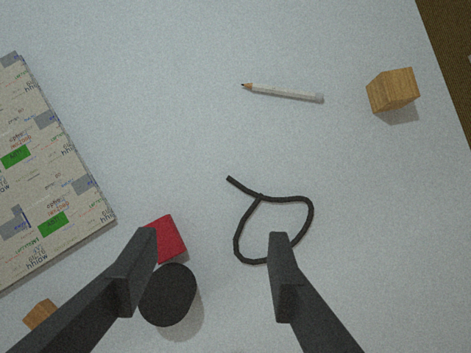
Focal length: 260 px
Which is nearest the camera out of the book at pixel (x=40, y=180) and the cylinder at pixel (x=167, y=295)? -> The cylinder
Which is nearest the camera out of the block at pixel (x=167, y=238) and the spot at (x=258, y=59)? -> The block at pixel (x=167, y=238)
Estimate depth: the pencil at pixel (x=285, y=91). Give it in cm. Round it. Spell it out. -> Thirty-one centimetres
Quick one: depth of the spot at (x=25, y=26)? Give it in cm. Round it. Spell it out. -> Thirty-three centimetres
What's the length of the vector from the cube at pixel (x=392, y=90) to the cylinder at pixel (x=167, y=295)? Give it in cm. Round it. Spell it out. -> Thirty-one centimetres
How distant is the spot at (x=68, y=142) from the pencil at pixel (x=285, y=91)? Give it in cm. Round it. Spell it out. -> Twenty-five centimetres
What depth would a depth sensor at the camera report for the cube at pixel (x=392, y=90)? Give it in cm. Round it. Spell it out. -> Twenty-eight centimetres
